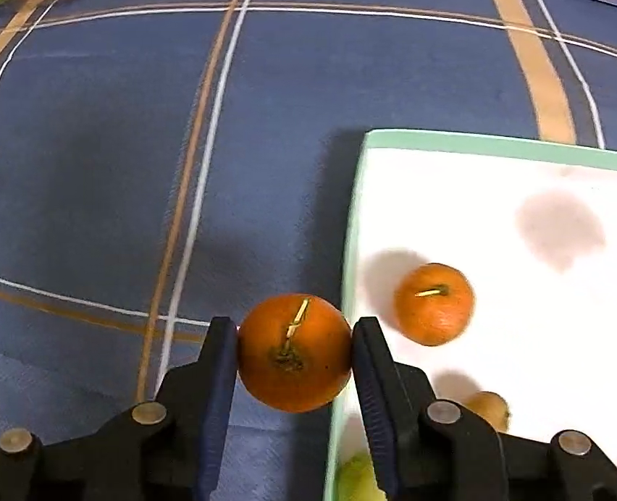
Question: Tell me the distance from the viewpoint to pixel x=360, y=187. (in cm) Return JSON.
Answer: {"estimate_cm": 19.3}

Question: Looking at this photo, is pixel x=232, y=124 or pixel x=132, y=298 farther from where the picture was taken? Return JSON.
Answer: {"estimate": "pixel x=232, y=124"}

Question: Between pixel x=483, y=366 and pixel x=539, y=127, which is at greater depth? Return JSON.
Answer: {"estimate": "pixel x=539, y=127"}

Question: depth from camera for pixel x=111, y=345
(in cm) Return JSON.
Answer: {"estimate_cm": 19.9}

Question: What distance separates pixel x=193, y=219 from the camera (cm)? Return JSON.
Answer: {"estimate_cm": 22.2}

